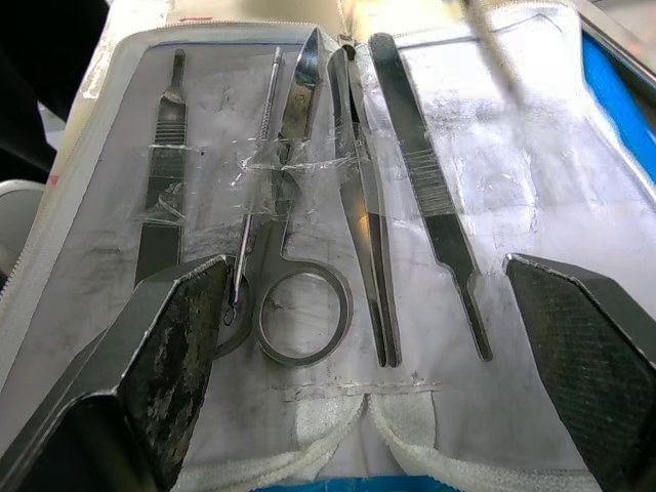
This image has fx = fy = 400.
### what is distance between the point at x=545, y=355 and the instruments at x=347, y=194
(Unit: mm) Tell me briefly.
Estimated: 70 mm.

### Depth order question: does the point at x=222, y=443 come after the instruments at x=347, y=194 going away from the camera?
no

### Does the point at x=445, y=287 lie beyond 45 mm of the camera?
yes

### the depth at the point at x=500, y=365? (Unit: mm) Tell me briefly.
Somewhere near 95 mm.

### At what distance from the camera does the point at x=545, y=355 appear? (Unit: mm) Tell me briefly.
The camera is 81 mm from the point at x=545, y=355.

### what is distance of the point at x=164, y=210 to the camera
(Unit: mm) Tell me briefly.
Roughly 121 mm from the viewpoint.

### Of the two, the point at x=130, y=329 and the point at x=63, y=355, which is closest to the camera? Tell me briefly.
Looks like the point at x=130, y=329.

